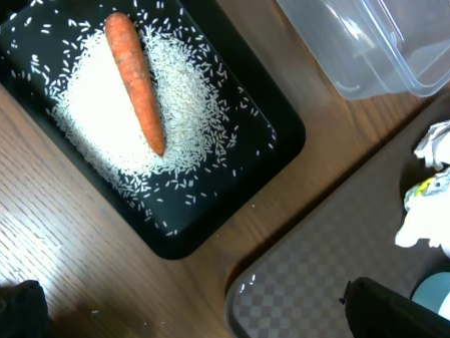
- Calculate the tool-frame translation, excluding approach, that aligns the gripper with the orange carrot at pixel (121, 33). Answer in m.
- left by 0.062 meters and up by 0.064 meters
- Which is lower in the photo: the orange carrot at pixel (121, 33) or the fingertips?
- the fingertips
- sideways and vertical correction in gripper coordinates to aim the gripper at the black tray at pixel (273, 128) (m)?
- right by 0.083 meters and down by 0.029 meters
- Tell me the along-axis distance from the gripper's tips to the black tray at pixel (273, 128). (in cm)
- about 26.3 centimeters
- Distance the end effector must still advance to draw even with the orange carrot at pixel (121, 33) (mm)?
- about 236 millimeters
